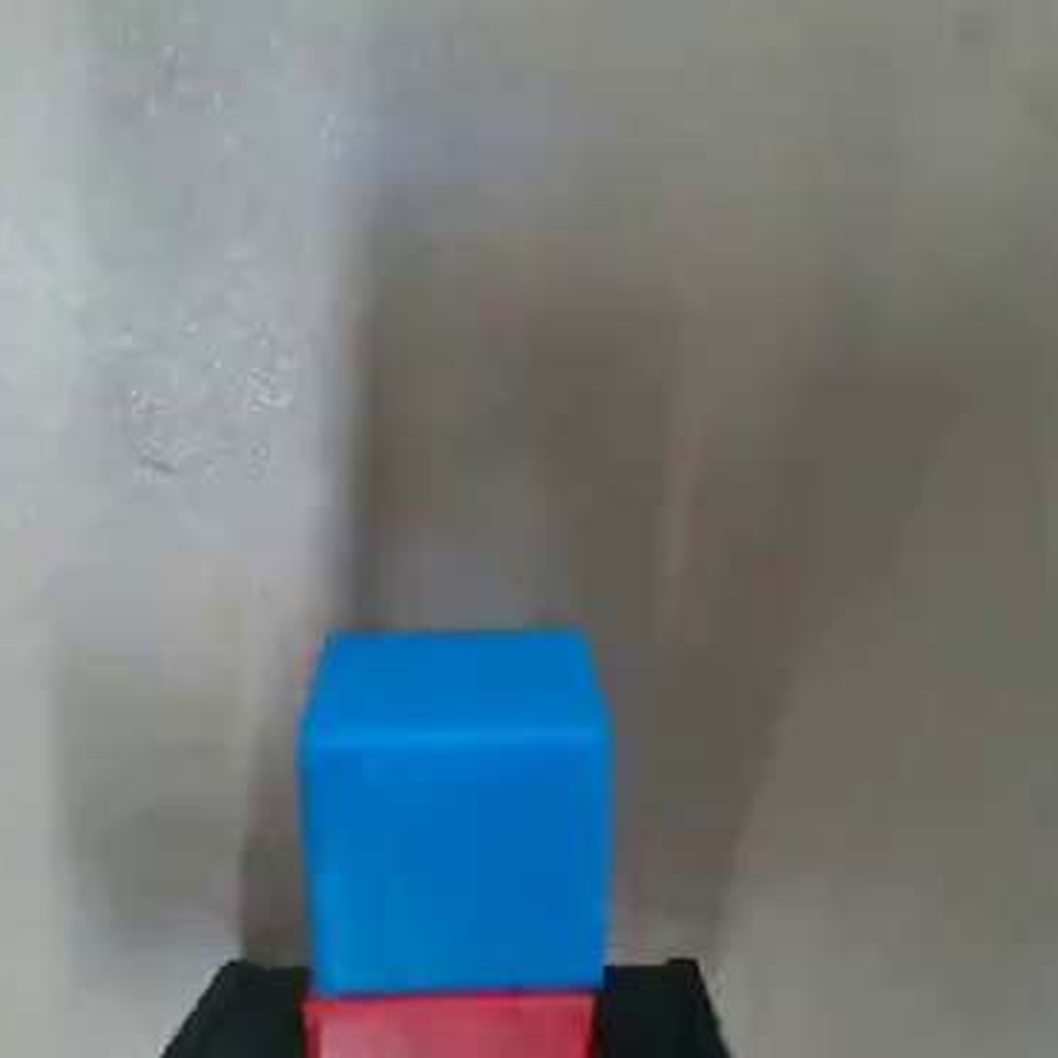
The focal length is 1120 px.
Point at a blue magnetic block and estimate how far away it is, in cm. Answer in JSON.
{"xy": [455, 751], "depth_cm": 12.1}
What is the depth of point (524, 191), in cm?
13.7
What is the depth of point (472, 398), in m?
0.145
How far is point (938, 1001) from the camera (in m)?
0.181
